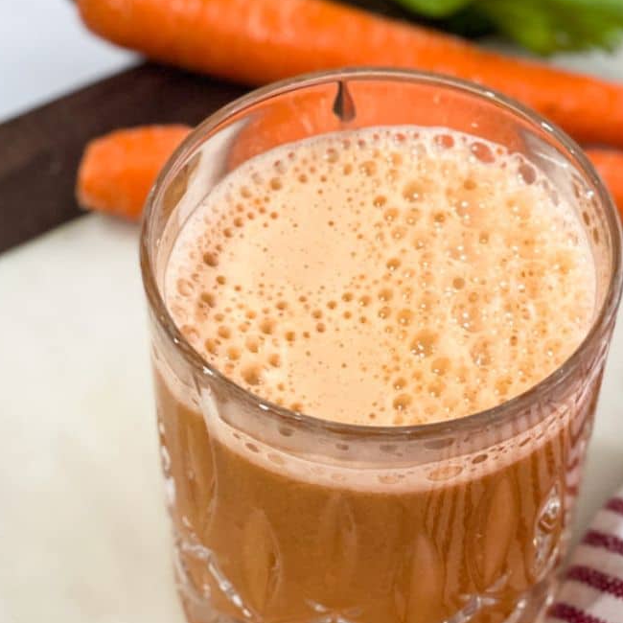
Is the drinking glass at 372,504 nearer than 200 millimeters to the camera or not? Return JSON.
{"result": false}

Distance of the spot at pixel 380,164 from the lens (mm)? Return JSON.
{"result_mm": 477}

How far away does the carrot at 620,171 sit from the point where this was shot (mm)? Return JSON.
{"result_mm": 578}

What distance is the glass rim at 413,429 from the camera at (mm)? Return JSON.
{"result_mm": 416}

